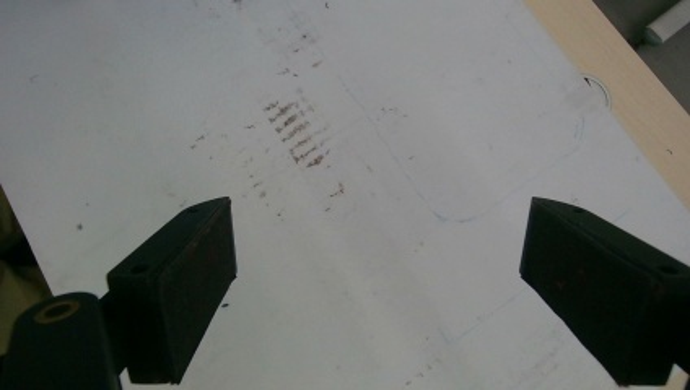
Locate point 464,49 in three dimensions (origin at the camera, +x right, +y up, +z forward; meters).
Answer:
(0.117, 0.141, 0.343)

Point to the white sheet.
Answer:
(366,98)

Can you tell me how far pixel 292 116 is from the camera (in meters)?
0.322

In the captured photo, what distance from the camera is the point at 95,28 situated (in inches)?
13.03

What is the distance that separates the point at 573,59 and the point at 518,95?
0.088m

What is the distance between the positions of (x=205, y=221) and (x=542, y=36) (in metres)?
0.389

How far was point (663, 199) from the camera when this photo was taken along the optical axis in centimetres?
32.3

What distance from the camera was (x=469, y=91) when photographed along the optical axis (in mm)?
335

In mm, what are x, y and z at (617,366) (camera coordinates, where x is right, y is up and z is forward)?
(55, -35, 71)

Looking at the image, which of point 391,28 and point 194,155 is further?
point 391,28

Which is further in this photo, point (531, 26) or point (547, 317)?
point (531, 26)

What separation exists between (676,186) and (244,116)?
42.1 cm

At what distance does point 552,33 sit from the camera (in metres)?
0.367

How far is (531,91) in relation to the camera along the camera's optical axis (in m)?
0.337

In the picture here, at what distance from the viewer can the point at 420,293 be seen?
29.6 centimetres

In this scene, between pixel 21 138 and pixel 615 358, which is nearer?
pixel 615 358

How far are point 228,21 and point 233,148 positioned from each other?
12.8 cm

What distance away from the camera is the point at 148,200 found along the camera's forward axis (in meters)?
0.301
